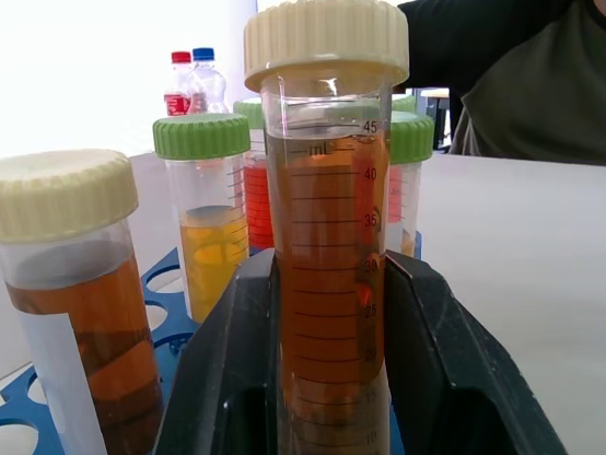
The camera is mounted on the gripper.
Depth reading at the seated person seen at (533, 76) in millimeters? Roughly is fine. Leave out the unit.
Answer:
695
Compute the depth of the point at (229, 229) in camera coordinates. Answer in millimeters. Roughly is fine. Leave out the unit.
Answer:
168
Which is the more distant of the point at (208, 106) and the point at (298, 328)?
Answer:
point at (208, 106)
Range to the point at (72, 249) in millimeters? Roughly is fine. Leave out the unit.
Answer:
96
